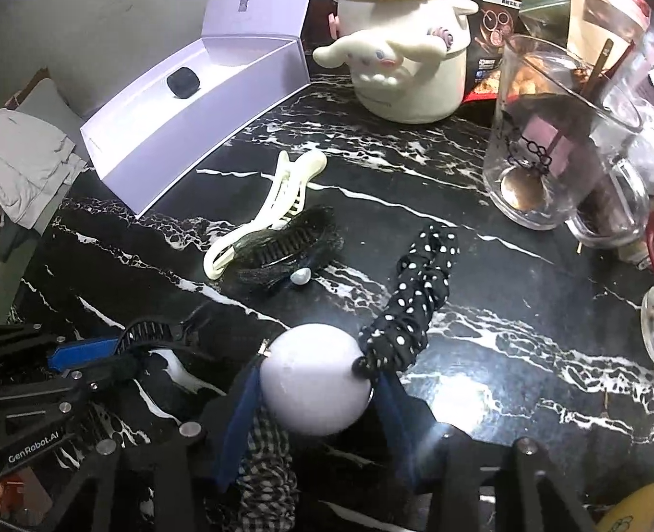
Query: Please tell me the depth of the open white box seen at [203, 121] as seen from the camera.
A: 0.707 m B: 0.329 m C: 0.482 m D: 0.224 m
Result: D
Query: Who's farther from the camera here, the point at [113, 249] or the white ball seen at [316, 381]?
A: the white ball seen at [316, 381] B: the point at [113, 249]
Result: B
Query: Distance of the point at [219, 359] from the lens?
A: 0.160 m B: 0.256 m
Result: A
